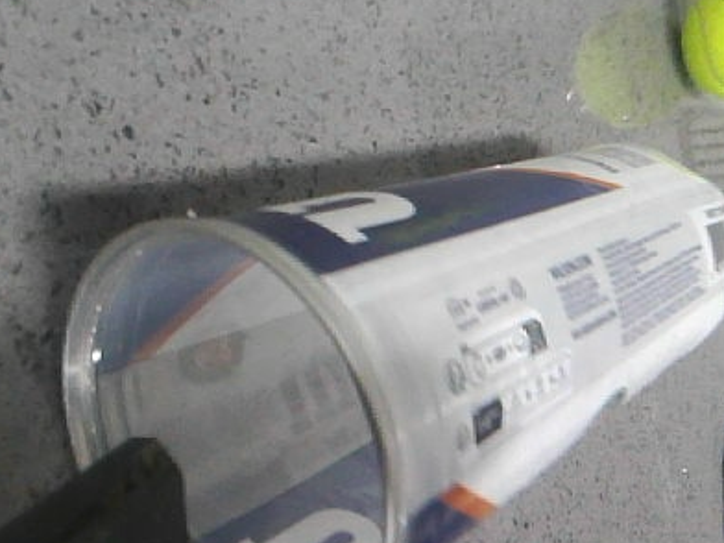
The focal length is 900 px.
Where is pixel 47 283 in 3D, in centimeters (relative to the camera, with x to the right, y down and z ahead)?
(-5.7, 0.2, 17.4)

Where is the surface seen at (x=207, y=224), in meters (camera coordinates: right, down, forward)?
(-0.024, -0.007, 0.148)

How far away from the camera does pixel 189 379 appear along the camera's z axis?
18.4cm

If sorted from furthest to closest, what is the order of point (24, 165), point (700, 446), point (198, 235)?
point (700, 446), point (24, 165), point (198, 235)

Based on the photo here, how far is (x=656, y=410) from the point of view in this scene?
0.387 m

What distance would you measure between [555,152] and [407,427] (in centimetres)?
22.4

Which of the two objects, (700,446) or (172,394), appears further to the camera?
(700,446)

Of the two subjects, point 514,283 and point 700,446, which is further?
point 700,446

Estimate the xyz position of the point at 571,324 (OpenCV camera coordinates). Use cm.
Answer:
(4.3, 1.1, 18.1)

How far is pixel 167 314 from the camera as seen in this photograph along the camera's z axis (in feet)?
0.583

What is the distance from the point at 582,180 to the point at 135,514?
157mm

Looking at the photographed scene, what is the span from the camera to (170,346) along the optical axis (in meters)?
0.181

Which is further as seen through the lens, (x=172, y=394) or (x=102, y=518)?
(x=172, y=394)

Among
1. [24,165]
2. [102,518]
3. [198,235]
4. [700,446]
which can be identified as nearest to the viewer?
[102,518]

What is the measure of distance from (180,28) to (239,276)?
0.059 m

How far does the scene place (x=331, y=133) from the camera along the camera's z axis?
24.1 cm

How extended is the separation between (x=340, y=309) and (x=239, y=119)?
3.62 inches

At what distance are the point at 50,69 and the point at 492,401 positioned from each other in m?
0.104

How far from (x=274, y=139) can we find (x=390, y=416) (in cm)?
10.7

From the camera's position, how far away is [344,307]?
13.8cm

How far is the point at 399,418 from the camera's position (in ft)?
0.447

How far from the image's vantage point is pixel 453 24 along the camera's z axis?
294 millimetres

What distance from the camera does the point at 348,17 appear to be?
25.2 cm
